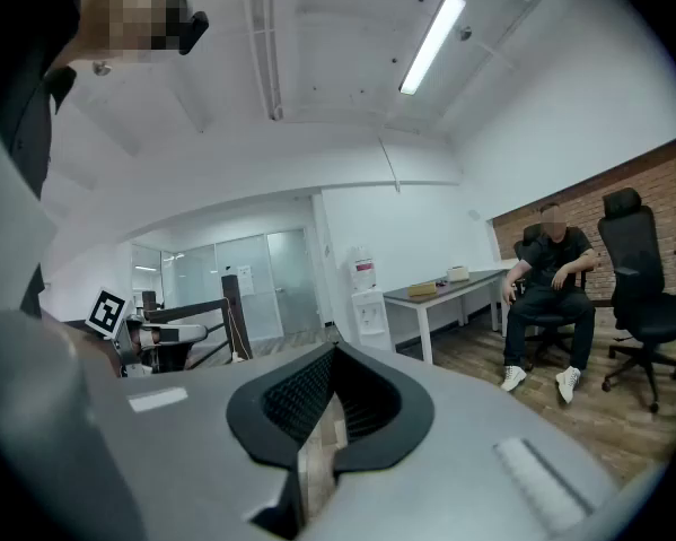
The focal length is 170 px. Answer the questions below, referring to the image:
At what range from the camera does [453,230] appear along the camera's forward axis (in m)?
2.19

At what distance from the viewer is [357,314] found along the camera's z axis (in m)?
1.62

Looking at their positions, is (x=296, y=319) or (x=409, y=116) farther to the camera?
(x=296, y=319)

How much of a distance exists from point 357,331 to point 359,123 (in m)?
2.89

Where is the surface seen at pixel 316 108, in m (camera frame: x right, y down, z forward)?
(-0.310, -2.279, 1.847)

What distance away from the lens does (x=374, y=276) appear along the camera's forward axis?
5.544 feet

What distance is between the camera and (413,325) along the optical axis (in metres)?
2.04

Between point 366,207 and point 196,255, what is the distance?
3989mm

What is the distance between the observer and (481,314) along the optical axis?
2172mm

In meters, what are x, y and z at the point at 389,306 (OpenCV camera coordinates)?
(0.635, 0.445, 2.018)

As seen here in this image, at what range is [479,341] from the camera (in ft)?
5.02

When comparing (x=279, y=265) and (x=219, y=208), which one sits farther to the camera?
(x=279, y=265)

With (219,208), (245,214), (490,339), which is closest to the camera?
(490,339)

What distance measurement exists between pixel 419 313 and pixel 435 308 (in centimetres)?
112.0

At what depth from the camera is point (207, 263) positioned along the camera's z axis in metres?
3.43

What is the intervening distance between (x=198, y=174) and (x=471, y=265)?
13.304 ft

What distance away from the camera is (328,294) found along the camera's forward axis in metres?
3.58

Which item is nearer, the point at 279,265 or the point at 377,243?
the point at 377,243

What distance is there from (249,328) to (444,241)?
408.7 cm

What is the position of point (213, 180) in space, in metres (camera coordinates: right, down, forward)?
(-1.554, -1.117, 1.701)

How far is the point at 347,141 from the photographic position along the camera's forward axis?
2.01 metres

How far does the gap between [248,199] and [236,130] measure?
1197 mm

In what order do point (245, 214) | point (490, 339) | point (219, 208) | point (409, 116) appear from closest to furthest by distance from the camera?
point (490, 339) < point (219, 208) < point (409, 116) < point (245, 214)
